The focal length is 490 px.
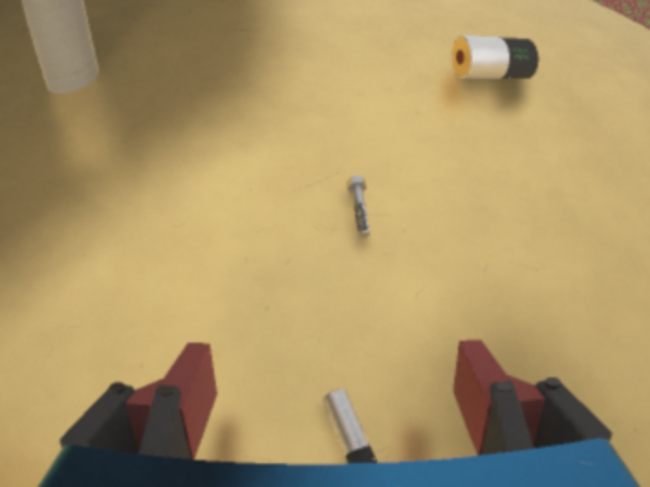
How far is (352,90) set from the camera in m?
0.321

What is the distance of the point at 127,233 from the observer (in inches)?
9.24

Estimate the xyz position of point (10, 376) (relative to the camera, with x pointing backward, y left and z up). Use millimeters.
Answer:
(-182, 142, -60)

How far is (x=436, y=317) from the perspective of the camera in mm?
216

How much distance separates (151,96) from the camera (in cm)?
30.7

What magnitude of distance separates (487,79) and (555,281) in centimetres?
18.5

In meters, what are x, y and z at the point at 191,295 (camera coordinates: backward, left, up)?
(-0.216, 0.061, -0.024)

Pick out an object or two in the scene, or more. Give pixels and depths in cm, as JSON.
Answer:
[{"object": "bolt", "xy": [357, 204], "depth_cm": 24.7}, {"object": "battery", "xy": [348, 427], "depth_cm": 17.3}, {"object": "cylinder", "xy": [59, 26], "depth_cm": 26.7}]

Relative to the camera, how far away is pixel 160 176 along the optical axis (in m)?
0.260

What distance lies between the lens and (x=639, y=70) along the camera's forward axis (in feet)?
1.300

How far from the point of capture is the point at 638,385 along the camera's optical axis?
196mm

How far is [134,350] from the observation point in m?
0.197
